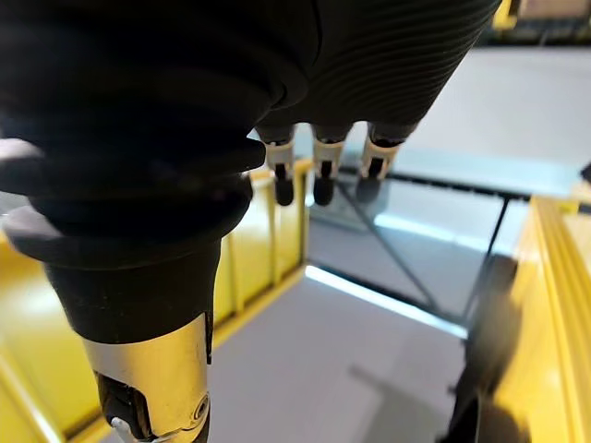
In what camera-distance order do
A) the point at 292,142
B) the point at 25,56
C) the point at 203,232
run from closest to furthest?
the point at 25,56
the point at 203,232
the point at 292,142

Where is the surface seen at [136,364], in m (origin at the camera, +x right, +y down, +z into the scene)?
(-0.040, 0.035, 0.074)

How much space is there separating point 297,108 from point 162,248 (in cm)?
6.0

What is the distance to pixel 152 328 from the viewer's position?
70mm

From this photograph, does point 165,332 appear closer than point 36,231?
No

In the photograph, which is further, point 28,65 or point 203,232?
point 203,232

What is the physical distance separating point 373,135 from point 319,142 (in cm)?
2.9

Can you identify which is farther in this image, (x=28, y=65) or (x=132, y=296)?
(x=132, y=296)

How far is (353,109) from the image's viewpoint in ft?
0.284

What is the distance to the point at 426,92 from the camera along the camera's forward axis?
3.20 inches

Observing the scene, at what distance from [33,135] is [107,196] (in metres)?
0.015

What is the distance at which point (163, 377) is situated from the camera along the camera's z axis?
7.8 cm

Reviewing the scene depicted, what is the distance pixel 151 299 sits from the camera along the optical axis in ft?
0.218

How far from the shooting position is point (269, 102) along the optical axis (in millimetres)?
65

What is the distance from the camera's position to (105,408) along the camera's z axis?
0.261ft

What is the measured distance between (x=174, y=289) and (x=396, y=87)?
0.079 metres

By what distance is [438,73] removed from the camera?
0.074 metres

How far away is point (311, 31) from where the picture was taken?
0.055 metres

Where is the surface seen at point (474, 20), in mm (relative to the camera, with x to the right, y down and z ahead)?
(39, -45, 58)

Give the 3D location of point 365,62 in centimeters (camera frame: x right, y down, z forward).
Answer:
(1.9, -4.1, 6.8)

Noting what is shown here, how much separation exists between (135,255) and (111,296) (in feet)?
0.057

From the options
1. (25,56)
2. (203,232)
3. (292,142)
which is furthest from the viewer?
(292,142)
